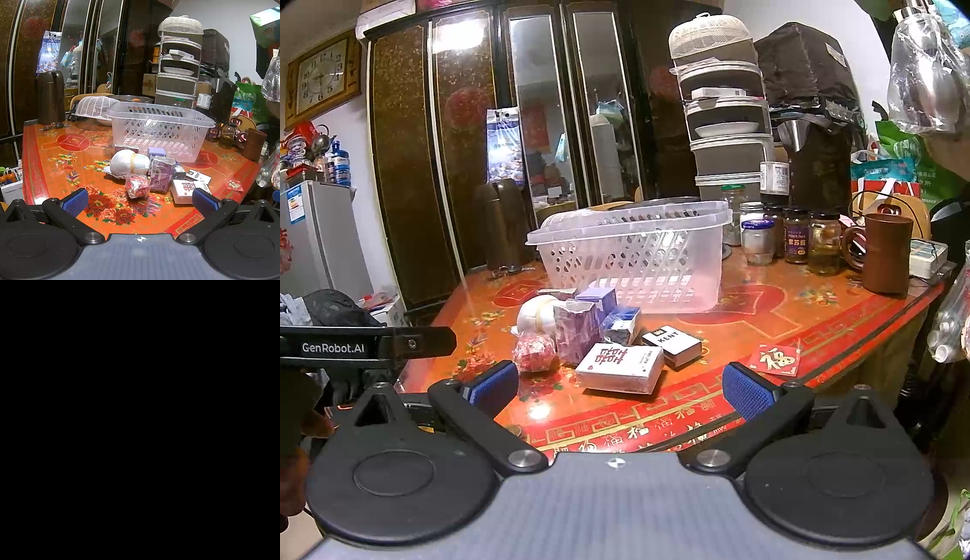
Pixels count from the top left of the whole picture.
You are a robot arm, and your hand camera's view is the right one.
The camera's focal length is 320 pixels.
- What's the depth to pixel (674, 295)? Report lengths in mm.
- 420 mm.
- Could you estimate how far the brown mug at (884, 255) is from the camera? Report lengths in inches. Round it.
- 14 in.
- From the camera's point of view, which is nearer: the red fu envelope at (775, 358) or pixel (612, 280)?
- The red fu envelope at (775, 358).
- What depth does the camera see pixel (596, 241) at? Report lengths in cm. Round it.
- 42 cm.
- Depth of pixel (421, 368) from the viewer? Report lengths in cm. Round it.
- 38 cm.
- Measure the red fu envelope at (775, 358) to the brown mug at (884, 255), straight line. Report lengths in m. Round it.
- 0.26 m.
